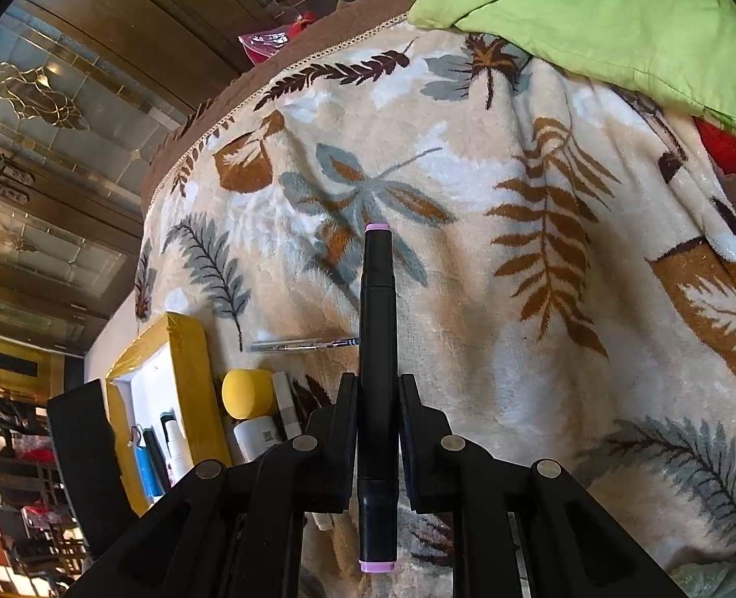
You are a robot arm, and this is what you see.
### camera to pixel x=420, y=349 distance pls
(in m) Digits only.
0.189

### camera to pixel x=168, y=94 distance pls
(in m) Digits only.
0.675

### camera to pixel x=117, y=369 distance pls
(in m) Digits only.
0.312

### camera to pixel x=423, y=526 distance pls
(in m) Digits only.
0.157

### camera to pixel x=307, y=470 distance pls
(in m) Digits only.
0.066

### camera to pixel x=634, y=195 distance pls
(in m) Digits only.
0.149

